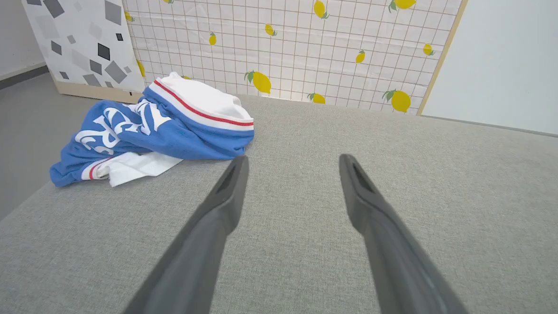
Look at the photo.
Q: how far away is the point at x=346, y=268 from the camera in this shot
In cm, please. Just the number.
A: 20.5
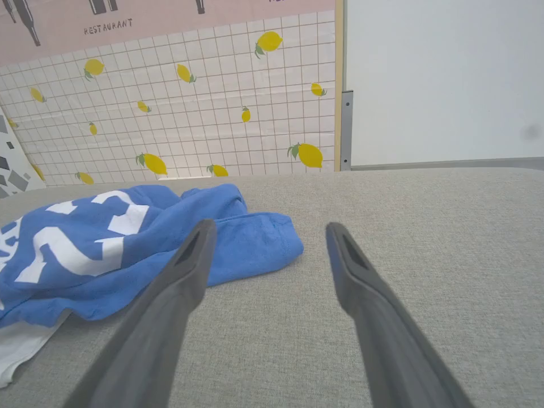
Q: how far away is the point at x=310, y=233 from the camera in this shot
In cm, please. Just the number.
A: 31.1
